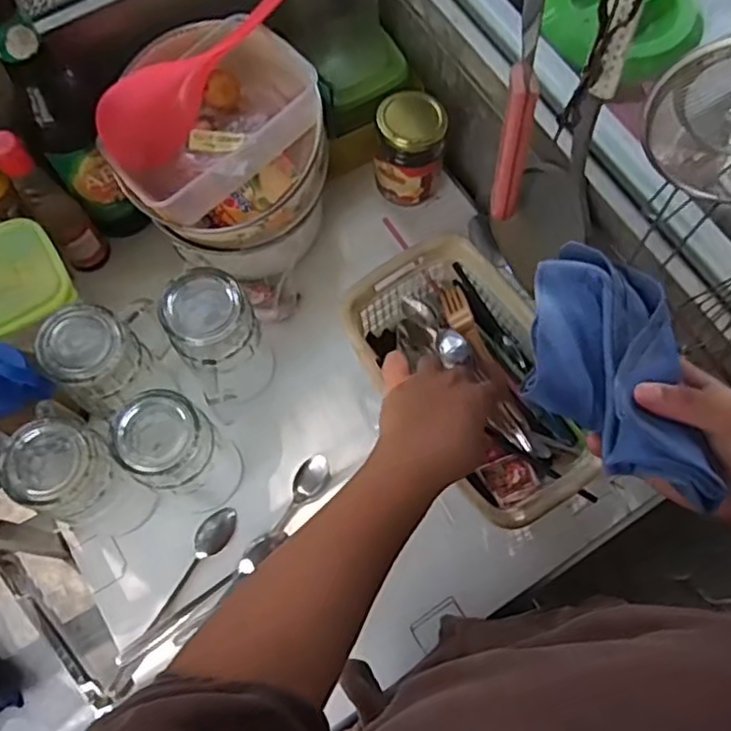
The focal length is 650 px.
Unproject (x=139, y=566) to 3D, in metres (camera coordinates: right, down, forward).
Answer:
(-0.196, 0.177, 0.565)

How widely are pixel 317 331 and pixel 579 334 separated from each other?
1.102 feet

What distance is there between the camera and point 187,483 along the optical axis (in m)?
0.51

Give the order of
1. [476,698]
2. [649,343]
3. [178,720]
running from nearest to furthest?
[476,698] → [178,720] → [649,343]

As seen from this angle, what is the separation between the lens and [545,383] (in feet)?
1.25

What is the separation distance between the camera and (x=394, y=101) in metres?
0.62

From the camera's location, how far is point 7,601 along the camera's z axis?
1.811 feet

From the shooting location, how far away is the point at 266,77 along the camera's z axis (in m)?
0.60

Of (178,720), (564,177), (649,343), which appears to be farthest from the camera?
(564,177)

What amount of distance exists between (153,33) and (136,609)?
48.6 centimetres

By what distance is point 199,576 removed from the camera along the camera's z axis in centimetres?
55.3

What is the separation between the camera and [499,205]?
1.697ft

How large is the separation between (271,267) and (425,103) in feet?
0.70

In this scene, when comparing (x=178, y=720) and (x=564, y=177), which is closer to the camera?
(x=178, y=720)

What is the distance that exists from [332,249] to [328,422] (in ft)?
0.67

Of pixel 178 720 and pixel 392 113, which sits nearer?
pixel 178 720

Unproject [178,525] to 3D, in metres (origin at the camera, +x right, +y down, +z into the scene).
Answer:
(-0.165, 0.143, 0.575)

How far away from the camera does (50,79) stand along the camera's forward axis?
1.752 ft

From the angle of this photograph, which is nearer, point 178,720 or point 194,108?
point 178,720

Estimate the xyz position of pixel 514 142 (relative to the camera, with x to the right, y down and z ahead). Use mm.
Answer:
(106, -156, 469)

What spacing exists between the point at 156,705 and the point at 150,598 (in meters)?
0.29

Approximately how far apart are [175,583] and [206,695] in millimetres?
282

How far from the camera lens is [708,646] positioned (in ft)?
0.80
